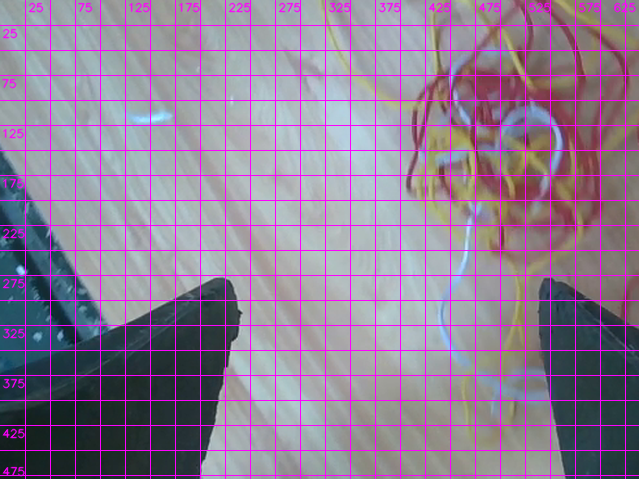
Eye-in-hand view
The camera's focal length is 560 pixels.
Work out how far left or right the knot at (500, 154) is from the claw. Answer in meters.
Right: 0.045 metres.
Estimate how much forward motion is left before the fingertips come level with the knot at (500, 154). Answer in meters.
Roughly 0.088 metres.
